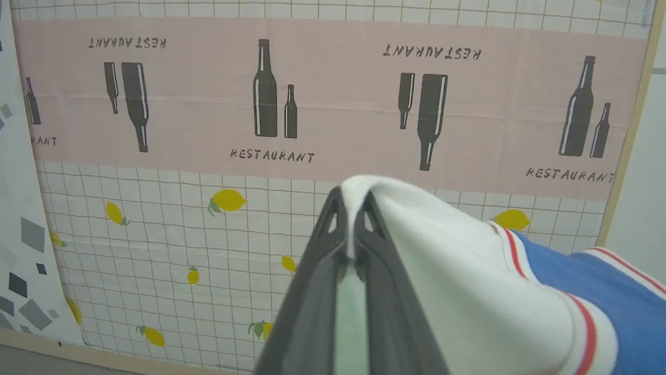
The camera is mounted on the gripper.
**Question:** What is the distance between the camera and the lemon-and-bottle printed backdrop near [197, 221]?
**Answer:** 64.6 cm

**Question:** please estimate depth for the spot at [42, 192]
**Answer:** 66.9 cm

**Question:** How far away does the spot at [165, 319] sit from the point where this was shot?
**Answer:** 74.4 cm

